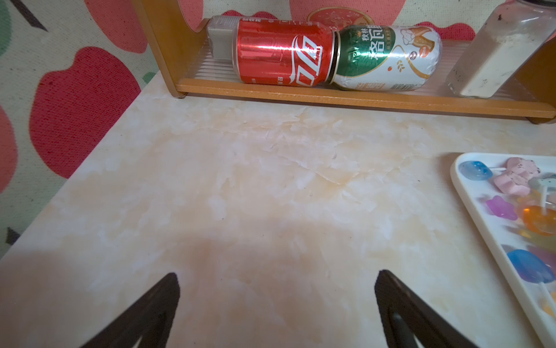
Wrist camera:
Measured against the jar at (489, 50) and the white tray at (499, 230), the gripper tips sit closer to the white tray.
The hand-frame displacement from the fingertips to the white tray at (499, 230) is 19.4 cm to the right, 3.0 cm down and 6.5 cm forward.
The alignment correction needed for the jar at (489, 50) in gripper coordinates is 23.4 cm to the right and 10.2 cm up.
